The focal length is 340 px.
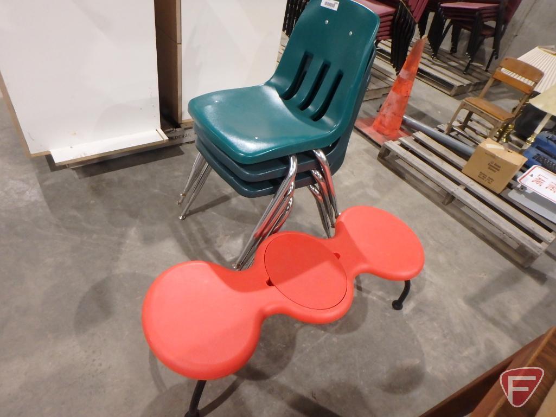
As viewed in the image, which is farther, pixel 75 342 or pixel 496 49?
pixel 496 49

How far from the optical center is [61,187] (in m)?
1.65

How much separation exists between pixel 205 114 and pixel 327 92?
449 millimetres

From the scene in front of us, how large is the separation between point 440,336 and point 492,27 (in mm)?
3994

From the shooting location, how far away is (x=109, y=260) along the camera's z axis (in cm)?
140

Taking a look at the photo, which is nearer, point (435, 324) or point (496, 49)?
point (435, 324)

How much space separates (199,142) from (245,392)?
0.89 meters

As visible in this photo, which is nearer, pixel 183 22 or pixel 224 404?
pixel 224 404

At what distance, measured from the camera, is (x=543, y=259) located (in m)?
1.88

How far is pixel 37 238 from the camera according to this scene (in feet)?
4.65

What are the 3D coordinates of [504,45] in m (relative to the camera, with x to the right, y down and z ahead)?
(2.78, -2.01, 4.18)

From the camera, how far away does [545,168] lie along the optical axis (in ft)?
7.25

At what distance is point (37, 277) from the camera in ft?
4.24

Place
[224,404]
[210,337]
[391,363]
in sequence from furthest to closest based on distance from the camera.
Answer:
[391,363] > [224,404] > [210,337]

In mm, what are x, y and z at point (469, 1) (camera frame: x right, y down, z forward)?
(2220, -2403, 3938)

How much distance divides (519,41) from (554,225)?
3287mm

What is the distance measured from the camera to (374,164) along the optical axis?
2.29 metres

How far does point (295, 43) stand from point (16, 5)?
101 cm

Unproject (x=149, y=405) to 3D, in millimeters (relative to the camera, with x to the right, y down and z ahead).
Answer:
(-395, 610, 1049)

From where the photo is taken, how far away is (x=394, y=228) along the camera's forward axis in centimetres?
134

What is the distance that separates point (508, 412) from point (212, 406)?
0.87 m

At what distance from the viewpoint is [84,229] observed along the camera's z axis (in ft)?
4.88

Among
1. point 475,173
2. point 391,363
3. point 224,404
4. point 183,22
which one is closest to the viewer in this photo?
point 224,404
